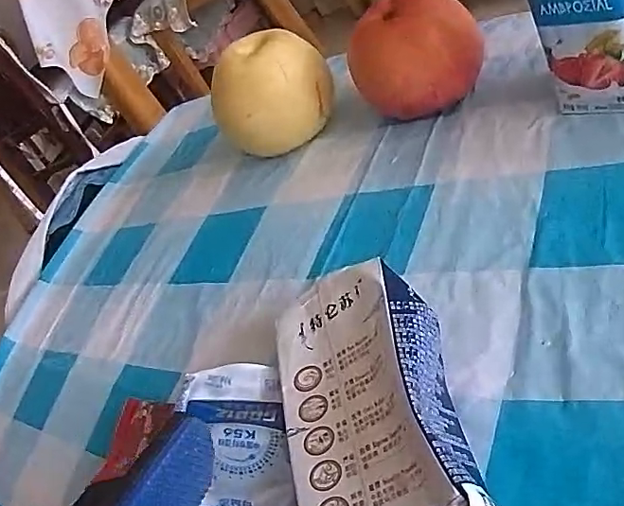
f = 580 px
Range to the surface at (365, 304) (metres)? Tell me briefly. From the lens, the surface at (365, 304) is about 0.216 meters away.
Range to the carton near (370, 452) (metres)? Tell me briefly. From the lens, the carton near (370, 452) is about 0.174 meters away.
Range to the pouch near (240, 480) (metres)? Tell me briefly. From the lens, the pouch near (240, 480) is about 0.197 meters away.
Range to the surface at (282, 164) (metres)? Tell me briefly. From the lens, the surface at (282, 164) is about 0.378 meters away.
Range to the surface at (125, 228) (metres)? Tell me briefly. From the lens, the surface at (125, 228) is about 0.449 meters away.
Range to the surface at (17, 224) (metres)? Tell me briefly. From the lens, the surface at (17, 224) is about 2.463 meters away.
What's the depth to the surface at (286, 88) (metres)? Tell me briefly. The surface at (286, 88) has a depth from the camera of 0.341 meters.
